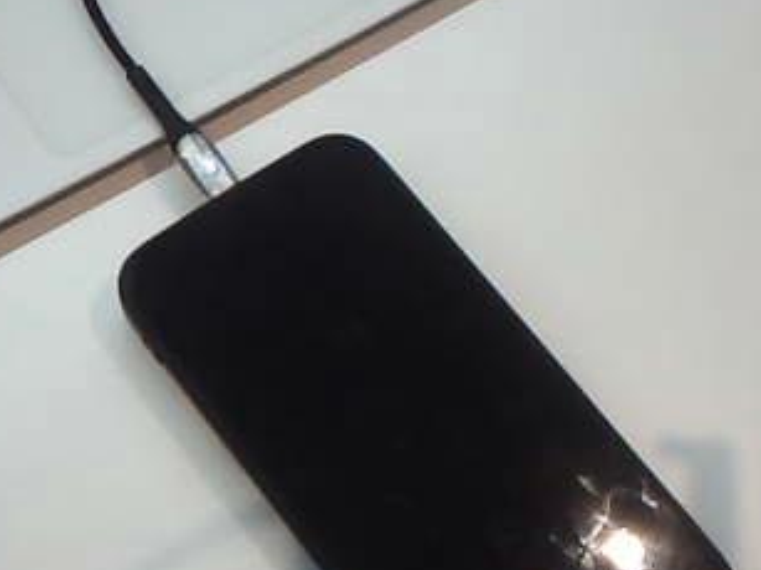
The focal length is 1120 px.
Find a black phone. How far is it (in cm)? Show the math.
Position in the image: (509, 553)
Edges: (311, 554), (554, 359)
Size in the image = √((554 − 311)² + (554 − 359)²) = 312 px
Real size ≈ 8.0 cm
Depth = focal length × real size ÷ size in the image = 1120 × 8.0 ÷ 312 = 28.7 cm
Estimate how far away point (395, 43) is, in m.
0.327
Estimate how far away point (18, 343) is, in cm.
28.4
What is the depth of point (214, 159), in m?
0.295
